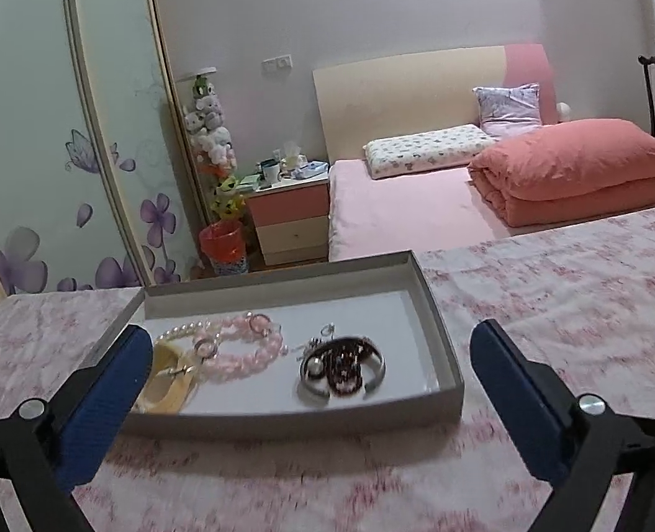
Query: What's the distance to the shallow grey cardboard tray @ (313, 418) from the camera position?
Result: 0.8 feet
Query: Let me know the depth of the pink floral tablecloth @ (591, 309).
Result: 1.0 feet
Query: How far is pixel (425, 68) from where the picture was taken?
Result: 6.3 feet
